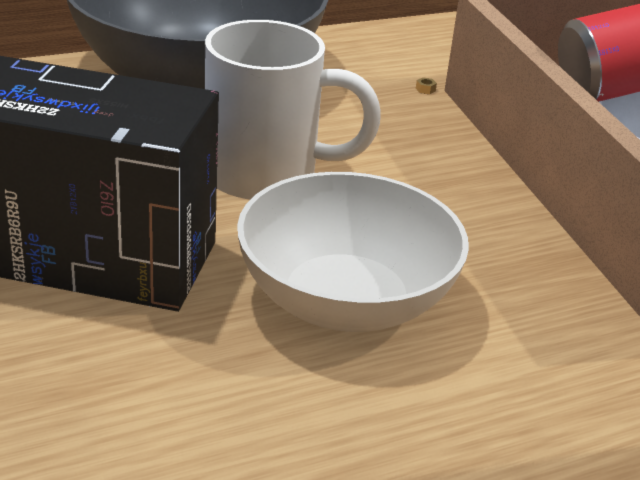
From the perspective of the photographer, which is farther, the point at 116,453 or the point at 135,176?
the point at 135,176

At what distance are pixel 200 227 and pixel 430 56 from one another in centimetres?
33.6

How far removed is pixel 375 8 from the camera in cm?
331.3

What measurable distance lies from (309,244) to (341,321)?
0.088m

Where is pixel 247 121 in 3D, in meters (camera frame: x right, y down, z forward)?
(-0.041, -0.067, 0.599)

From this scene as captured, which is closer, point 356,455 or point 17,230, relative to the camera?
point 356,455

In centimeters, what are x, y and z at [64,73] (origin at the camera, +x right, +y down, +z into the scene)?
(-13.0, -8.5, 53.7)

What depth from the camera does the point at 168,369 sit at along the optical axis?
0.499 metres

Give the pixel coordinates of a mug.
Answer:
[275,104]

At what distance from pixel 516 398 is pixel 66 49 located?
2.596 m

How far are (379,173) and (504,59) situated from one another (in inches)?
4.31

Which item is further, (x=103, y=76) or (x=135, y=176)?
(x=103, y=76)

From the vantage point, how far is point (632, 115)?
706 mm

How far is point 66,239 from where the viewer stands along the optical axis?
523 millimetres

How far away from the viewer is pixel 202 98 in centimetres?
52.6

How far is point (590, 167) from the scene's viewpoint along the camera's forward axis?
0.591 metres

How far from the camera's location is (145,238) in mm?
513

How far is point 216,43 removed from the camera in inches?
24.44
